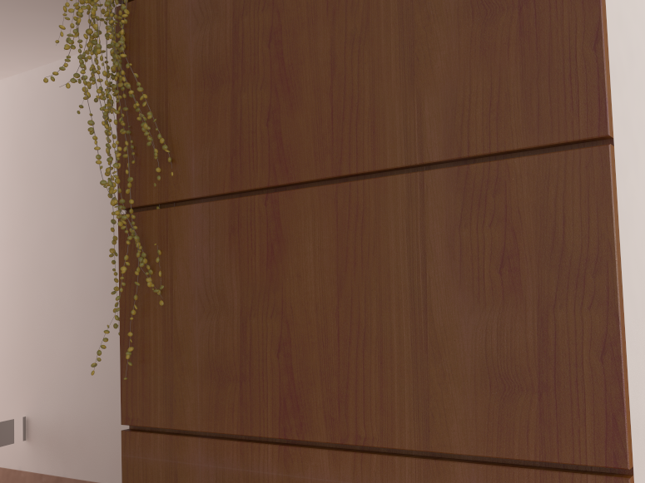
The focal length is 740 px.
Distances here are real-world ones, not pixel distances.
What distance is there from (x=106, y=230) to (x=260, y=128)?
3.06m

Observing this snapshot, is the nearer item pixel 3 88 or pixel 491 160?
pixel 491 160

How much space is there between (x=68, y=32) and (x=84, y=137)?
0.58m

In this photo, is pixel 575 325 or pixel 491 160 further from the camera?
pixel 491 160

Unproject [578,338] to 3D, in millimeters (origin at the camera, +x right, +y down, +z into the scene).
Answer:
(315, 120, 894)

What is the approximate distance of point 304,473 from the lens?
44.2 inches

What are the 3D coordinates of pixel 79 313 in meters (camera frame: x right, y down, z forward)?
(-1.36, 0.41, 4.18)

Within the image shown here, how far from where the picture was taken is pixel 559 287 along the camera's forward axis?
2.99 ft

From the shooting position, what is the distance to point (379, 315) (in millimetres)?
1060

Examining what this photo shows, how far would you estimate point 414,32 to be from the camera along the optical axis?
3.45ft

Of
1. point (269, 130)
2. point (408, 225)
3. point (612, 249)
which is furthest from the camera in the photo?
point (269, 130)

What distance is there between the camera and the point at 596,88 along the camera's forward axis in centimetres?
90

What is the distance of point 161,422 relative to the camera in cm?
131

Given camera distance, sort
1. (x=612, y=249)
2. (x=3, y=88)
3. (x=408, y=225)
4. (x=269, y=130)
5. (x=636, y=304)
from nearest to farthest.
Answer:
(x=612, y=249) < (x=636, y=304) < (x=408, y=225) < (x=269, y=130) < (x=3, y=88)

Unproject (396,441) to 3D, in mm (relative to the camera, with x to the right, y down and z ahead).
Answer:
(105, 282, 1033)

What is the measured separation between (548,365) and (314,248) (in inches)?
15.6

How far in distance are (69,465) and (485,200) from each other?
12.5ft

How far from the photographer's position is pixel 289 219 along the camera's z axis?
117cm

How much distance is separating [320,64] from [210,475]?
0.69 m

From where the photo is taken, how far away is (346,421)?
42.6 inches

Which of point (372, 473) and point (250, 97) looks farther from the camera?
point (250, 97)

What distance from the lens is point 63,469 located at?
419 centimetres

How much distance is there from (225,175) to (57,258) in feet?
11.1
